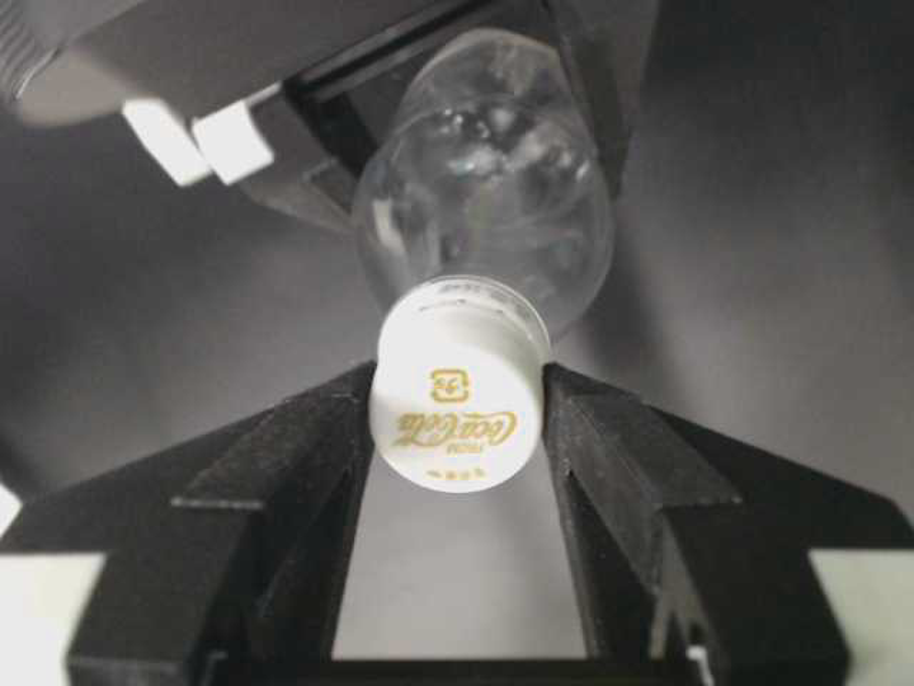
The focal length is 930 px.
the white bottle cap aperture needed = 0.027 m.
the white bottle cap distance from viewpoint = 0.149 m.
